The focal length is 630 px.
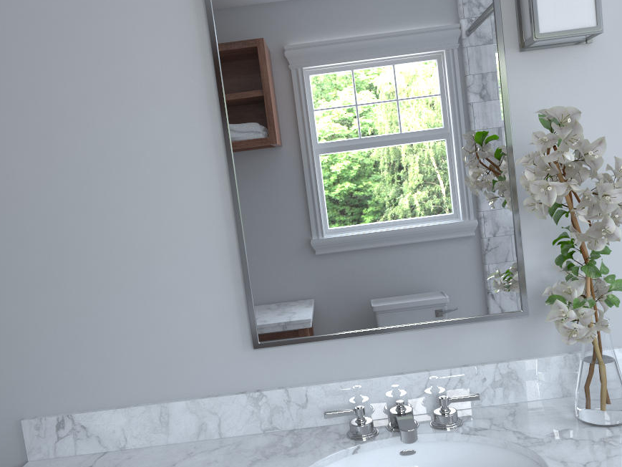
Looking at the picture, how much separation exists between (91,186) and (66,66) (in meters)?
0.30

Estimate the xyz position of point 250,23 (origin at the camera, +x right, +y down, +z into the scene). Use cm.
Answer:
(-14, -50, 152)

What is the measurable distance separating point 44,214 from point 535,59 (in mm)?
1270

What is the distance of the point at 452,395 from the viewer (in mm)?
1596

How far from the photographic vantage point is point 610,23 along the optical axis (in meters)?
1.52

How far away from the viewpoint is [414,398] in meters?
1.60

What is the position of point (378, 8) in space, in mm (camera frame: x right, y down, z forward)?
(160, -533, 1507)

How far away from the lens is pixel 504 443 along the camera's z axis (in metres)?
1.40

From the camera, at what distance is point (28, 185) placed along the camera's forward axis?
1.60 m

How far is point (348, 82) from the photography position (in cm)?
152

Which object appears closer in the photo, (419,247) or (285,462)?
(285,462)

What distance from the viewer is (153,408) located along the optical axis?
1.62m

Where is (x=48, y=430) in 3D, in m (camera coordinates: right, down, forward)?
(-0.67, 0.50, 1.64)

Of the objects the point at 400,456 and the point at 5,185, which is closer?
the point at 400,456

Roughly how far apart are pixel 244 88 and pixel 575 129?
76 centimetres

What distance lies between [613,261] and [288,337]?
2.75 ft

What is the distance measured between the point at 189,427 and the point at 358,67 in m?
0.99

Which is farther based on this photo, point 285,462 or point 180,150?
point 180,150

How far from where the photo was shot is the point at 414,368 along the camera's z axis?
1.61 meters

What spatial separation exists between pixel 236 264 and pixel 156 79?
49cm

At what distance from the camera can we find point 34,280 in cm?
162
